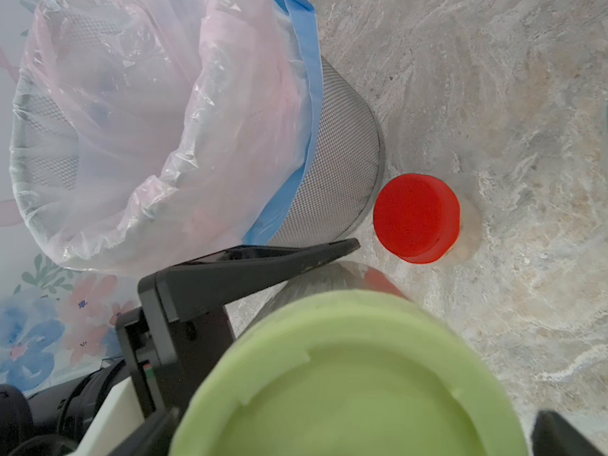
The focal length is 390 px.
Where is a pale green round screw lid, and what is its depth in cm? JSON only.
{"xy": [348, 441], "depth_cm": 8.2}
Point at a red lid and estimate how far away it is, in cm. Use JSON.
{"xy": [418, 204], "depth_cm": 31.8}
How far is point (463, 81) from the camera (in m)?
0.45
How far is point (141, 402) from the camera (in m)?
0.16
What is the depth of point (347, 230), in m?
0.47
